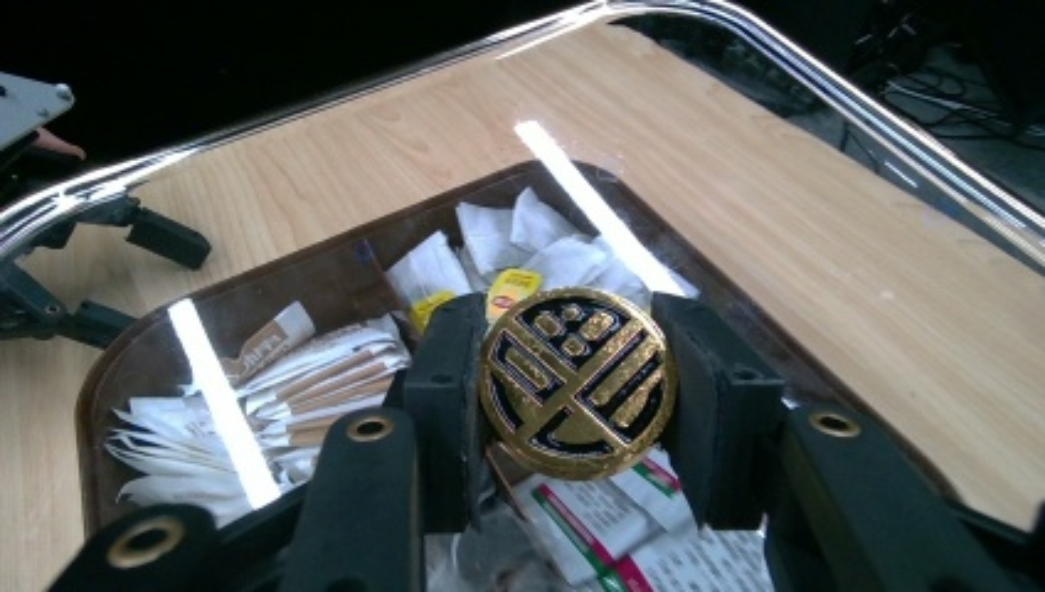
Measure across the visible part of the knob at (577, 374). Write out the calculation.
Actual size: about 3.3 cm
Opposite edges: (577, 289), (577, 479)
Size in the image = 479 - 289 = 190 px
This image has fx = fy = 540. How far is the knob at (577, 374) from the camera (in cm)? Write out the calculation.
Depth = focal length * actual size / size in the image = 540 * 3.3 / 190 = 9.4 cm
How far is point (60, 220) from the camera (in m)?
0.275
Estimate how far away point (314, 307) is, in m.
0.264
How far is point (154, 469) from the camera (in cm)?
19.7
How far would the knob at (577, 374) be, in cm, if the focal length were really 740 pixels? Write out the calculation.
Depth = focal length * actual size / size in the image = 740 * 3.3 / 190 = 12.9 cm
